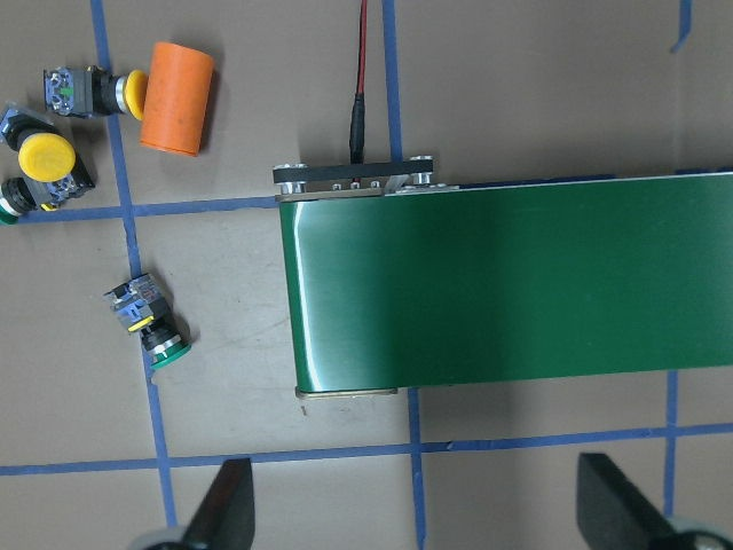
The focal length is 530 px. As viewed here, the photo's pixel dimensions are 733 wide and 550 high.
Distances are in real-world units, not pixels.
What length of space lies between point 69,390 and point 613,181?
1.641 feet

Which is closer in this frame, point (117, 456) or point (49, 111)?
point (49, 111)

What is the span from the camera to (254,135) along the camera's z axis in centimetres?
45.5

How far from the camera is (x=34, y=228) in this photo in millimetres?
470

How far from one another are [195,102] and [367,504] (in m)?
0.393

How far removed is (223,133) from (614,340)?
1.179 ft

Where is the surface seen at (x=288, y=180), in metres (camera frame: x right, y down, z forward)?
(-0.060, -0.072, 0.394)

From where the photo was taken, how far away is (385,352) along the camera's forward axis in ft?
1.337

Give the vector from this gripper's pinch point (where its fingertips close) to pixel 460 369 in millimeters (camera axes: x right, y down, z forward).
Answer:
(58, 14, 249)

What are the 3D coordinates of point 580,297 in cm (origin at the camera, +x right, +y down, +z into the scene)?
(15.9, 1.5, 40.1)

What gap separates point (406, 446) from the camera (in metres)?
0.500

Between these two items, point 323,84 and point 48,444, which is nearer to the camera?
point 323,84

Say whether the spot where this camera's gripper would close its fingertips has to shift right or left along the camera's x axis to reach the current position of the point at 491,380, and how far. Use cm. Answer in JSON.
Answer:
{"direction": "right", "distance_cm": 8.2}

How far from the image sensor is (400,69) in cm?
44.3

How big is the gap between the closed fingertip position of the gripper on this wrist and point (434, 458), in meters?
0.364

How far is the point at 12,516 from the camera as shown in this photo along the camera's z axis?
1.688ft

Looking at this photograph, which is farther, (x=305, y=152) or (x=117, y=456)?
(x=117, y=456)

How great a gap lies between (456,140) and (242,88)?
18.6 centimetres

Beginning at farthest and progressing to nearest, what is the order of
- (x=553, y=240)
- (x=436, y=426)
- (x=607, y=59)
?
1. (x=436, y=426)
2. (x=607, y=59)
3. (x=553, y=240)

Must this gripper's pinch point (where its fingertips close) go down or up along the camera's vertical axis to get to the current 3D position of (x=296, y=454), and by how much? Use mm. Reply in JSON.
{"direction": "down", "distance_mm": 110}

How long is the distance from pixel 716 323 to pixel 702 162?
0.145 metres

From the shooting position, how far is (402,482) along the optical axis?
1.663ft

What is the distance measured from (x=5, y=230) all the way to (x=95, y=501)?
26.8 centimetres

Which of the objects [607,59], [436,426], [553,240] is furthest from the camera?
[436,426]

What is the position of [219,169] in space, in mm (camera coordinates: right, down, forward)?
(-130, -94, 460)

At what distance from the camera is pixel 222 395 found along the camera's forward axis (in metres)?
0.494

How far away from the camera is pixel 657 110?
17.64 inches
